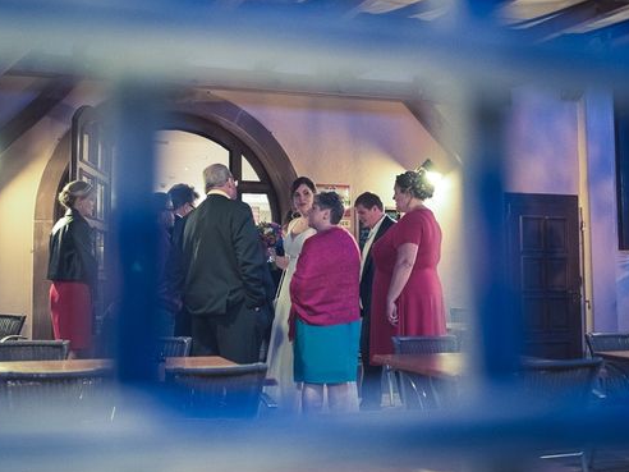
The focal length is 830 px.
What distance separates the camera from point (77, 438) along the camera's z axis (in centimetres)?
38

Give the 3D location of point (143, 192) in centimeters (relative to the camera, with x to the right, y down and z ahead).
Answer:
(-9, -2, 41)

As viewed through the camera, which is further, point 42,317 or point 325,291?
point 42,317

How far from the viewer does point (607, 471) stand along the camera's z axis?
4.52 m

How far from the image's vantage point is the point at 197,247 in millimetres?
2761

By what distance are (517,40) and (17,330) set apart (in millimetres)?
6994

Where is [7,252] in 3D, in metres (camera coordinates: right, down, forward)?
(-2.80, 0.15, 7.50)

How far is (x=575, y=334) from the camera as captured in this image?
8719 millimetres

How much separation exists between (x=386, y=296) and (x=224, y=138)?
4.24m

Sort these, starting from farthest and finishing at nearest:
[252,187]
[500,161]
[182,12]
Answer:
[252,187] > [500,161] > [182,12]

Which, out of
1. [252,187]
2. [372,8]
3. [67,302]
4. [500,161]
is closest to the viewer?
[500,161]

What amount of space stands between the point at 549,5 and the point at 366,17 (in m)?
7.09

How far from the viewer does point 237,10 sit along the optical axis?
440 millimetres

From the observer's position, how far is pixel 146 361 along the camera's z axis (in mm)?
437

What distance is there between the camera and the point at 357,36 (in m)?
0.46

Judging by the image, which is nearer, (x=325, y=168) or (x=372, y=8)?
(x=372, y=8)

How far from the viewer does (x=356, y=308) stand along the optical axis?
164 inches

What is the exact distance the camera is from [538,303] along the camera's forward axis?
8.75 meters

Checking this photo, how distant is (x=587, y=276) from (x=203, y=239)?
6.56 meters

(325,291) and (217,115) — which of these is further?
(217,115)

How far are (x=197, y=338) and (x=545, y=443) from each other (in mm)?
3770

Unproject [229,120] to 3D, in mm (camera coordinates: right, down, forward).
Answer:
(-839, -1135, 8186)

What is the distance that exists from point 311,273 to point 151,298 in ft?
11.9
